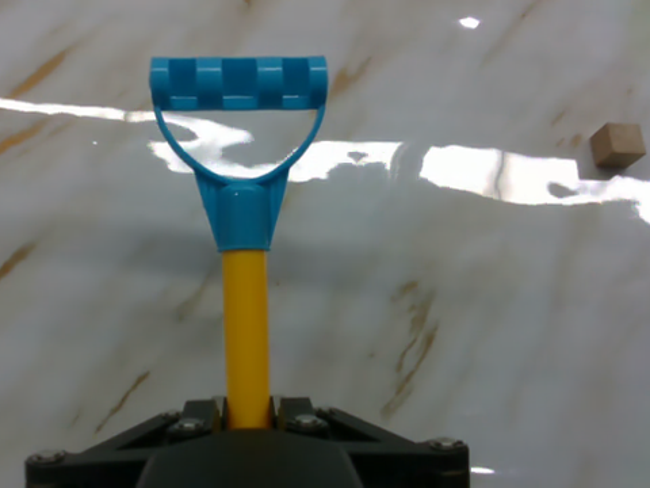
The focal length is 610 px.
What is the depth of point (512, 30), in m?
0.394
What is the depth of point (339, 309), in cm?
32.1
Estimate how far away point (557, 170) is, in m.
0.359
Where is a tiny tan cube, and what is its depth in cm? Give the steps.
Pixel: (616, 141)
Endpoints: (618, 124), (618, 168)
Apparent span = 168 - 124 = 44 px
Real span: about 2.6 cm
Depth = focal length * real span / apparent span = 610 * 2.6 / 44 = 36.0 cm
